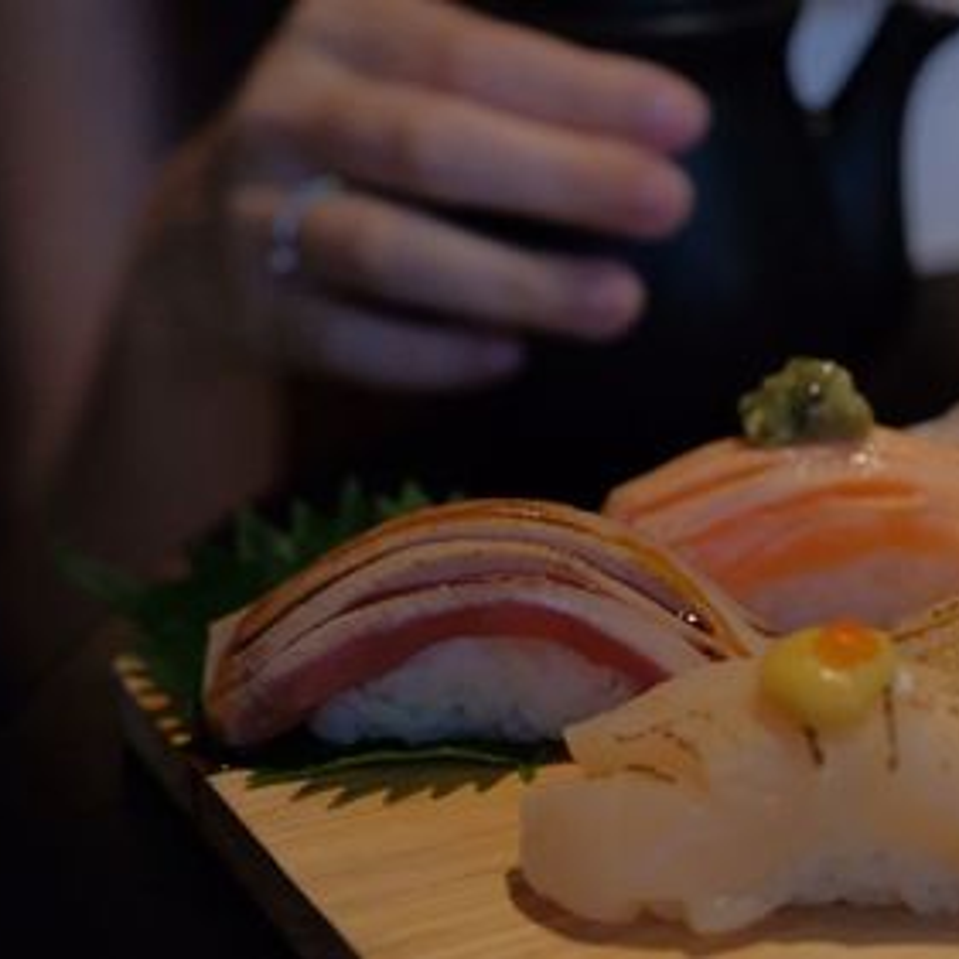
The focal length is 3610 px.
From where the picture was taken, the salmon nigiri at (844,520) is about 17.7 inches away.
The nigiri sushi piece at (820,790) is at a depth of 15.0 inches.
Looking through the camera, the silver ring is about 23.3 inches away.
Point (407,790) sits 16.5 inches from the camera.
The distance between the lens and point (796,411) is 18.0 inches.
